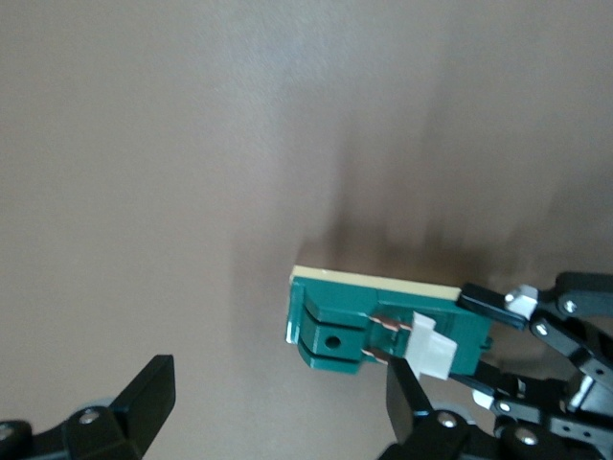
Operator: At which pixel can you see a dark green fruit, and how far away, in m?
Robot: I can't see the dark green fruit here.
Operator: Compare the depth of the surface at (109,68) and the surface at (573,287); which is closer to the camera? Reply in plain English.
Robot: The surface at (573,287).
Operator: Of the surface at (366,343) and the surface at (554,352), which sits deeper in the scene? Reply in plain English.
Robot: The surface at (554,352) is further away.
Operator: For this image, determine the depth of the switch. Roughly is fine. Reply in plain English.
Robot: About 0.21 meters.
